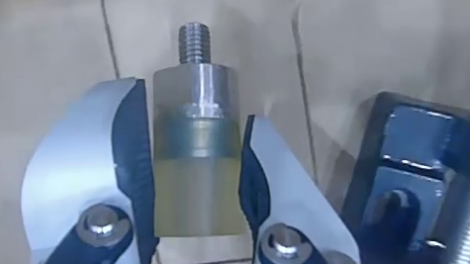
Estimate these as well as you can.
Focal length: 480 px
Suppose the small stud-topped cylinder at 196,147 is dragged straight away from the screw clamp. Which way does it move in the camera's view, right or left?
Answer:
left
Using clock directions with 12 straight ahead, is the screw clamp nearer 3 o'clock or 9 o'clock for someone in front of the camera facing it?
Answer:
9 o'clock
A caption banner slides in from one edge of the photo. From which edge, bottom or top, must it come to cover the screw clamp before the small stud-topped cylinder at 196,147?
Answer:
bottom
